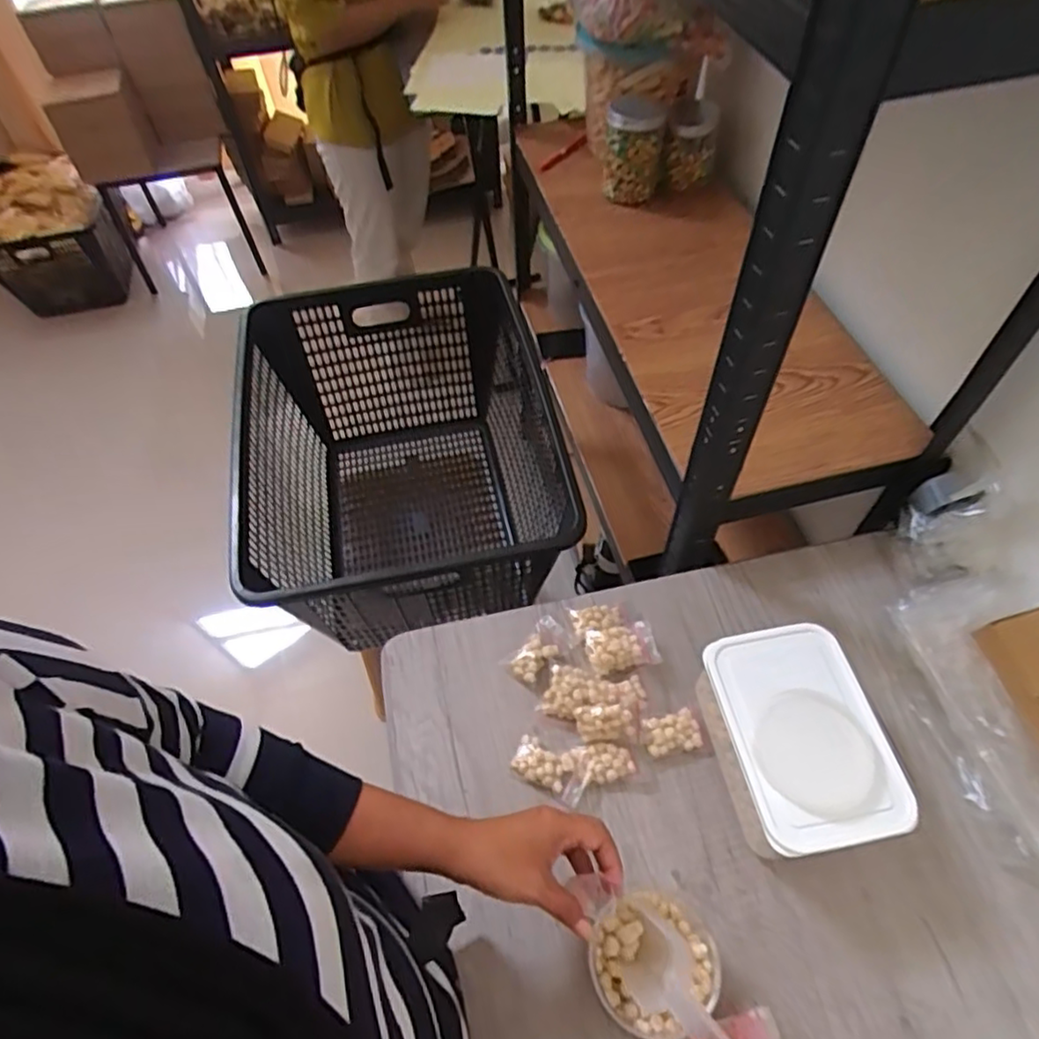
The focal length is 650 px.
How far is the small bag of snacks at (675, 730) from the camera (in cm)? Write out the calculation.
Edge pixels: (640, 742), (700, 725)
Actual size ≈ 6.4 cm
Size in the image = √((700 - 640)² + (742 - 725)²) = 62 px
Depth = focal length · actual size / size in the image = 650 · 6.4 / 62 = 67.1 cm
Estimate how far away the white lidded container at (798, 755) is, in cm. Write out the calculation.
Edge pixels: (777, 627), (844, 848)
Actual size ≈ 21.6 cm
Size in the image = √((844 - 777)² + (848 - 627)²) = 231 px
Depth = focal length · actual size / size in the image = 650 · 21.6 / 231 = 60.8 cm
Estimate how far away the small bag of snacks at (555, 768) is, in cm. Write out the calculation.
Edge pixels: (516, 751), (586, 788)
Actual size ≈ 7.9 cm
Size in the image = √((586 - 516)² + (788 - 751)²) = 79 px
Depth = focal length · actual size / size in the image = 650 · 7.9 / 79 = 65.0 cm
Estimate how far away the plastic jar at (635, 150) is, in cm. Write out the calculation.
Edge pixels: (640, 95), (626, 206)
Actual size ≈ 17.9 cm
Size in the image = √((640 - 626)² + (206 - 95)²) = 112 px
Depth = focal length · actual size / size in the image = 650 · 17.9 / 112 = 103.9 cm
